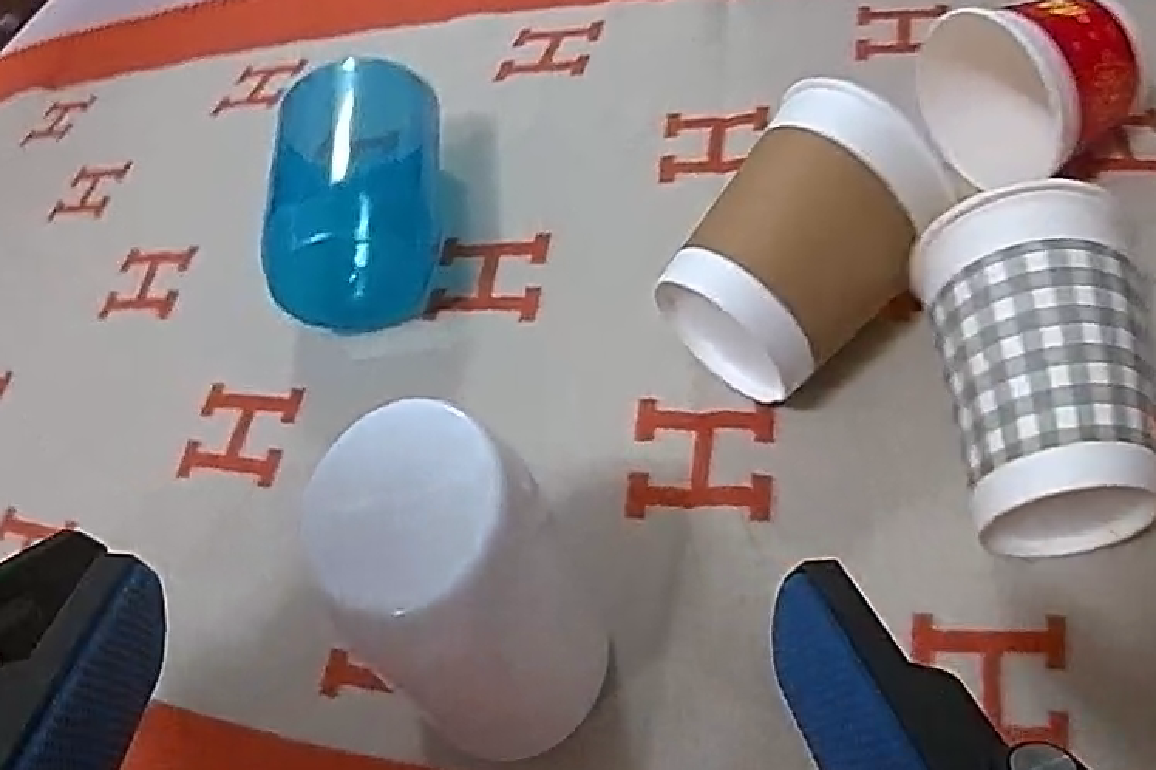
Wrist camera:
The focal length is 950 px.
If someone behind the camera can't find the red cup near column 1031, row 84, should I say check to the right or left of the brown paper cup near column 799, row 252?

right

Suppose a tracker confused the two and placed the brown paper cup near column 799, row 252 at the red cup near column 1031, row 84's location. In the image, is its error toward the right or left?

right

